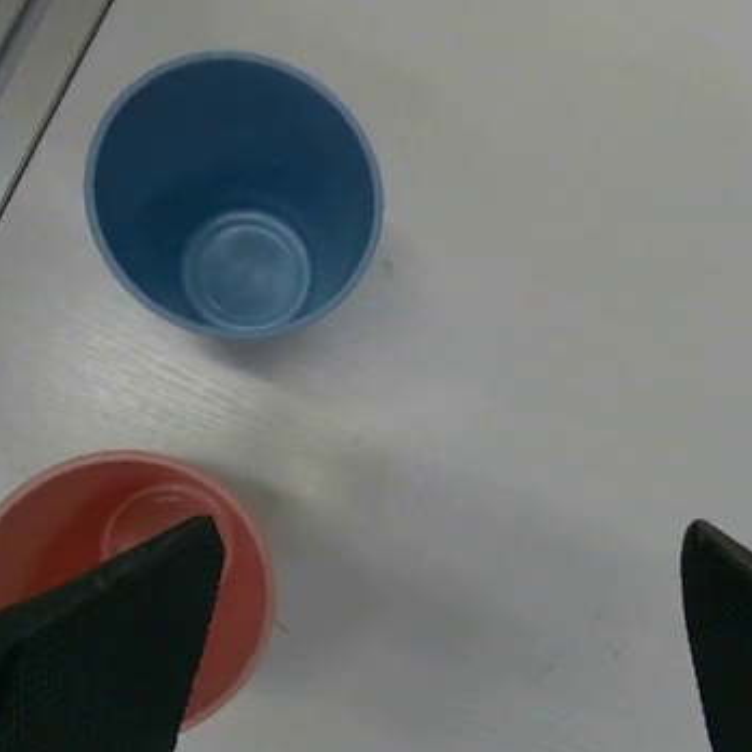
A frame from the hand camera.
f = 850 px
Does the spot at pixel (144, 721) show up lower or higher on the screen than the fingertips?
lower
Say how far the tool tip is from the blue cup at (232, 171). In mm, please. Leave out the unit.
243
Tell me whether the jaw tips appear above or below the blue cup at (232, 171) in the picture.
below
